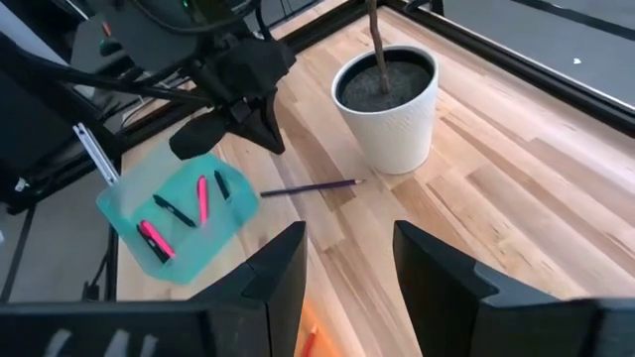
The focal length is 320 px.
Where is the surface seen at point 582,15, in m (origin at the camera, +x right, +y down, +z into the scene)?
(1.479, -0.935, 1.813)

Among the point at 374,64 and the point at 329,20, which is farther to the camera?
the point at 329,20

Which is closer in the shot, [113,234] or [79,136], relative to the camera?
[113,234]

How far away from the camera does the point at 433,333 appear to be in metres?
0.078

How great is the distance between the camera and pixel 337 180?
503 millimetres

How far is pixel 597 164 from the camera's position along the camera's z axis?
1.269ft

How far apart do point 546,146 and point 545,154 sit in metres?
0.014

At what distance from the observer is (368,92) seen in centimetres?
41.9

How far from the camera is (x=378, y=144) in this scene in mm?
411

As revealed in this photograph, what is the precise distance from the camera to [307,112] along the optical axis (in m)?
0.631

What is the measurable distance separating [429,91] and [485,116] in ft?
0.589

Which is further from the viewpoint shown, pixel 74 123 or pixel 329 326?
pixel 74 123

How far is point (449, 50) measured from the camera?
60.3 cm

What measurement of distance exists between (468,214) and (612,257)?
0.464ft

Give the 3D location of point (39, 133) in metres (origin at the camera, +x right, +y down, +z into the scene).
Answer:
(-0.686, -0.111, 0.767)

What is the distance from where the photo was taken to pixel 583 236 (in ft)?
1.134

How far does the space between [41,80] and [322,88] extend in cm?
54.5
